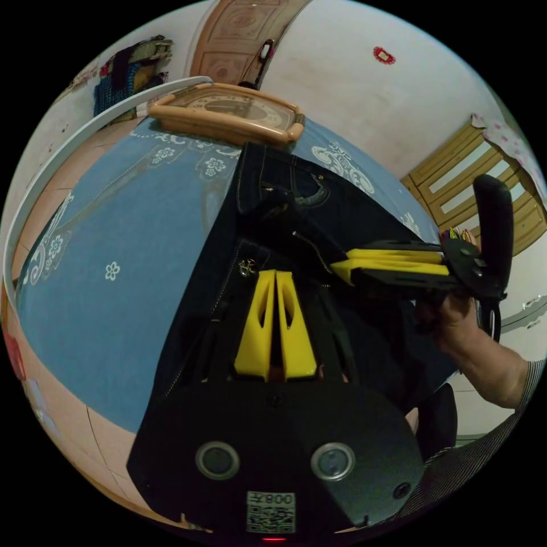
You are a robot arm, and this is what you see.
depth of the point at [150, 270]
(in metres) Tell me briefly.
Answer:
In this image, the depth of the point at [150, 270] is roughly 0.192 metres.
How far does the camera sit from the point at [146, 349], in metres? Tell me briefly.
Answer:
The point at [146, 349] is at a depth of 0.162 metres.
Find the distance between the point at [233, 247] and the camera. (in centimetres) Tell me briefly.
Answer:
Looking through the camera, the point at [233, 247] is about 24.0 centimetres away.
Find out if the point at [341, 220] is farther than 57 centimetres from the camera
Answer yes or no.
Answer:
no
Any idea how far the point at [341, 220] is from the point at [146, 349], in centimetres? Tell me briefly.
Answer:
The distance separating the point at [341, 220] and the point at [146, 349] is roughly 44.1 centimetres.
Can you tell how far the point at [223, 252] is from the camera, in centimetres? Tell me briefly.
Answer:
From the viewpoint of this photo, the point at [223, 252] is 23.3 centimetres away.
